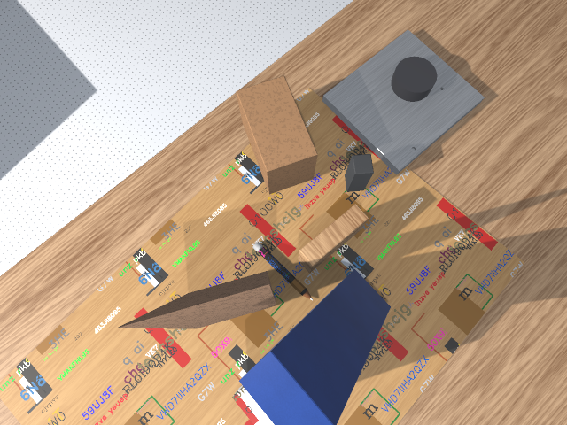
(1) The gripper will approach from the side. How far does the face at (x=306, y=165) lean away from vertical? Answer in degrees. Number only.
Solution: 0
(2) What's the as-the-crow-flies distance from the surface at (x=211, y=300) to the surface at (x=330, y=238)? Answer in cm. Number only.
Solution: 18.7
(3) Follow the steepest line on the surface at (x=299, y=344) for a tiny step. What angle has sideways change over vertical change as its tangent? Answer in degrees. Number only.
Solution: 30
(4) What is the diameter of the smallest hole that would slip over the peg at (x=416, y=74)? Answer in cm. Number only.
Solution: 4.8
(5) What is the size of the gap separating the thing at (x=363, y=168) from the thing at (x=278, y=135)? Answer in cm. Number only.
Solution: 3.6
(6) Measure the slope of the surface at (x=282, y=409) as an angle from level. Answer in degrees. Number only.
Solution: 30
